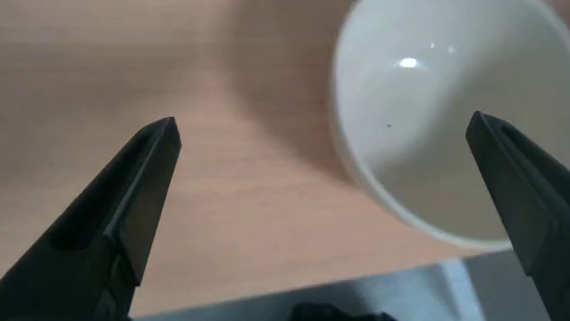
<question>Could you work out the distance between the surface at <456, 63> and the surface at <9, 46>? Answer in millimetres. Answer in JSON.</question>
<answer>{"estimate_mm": 260}</answer>
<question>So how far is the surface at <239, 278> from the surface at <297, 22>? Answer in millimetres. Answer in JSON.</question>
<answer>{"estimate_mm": 160}</answer>
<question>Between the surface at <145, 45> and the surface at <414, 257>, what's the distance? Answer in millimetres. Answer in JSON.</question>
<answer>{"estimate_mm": 209}</answer>
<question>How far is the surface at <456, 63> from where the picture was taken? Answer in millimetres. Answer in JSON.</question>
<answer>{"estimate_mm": 242}</answer>
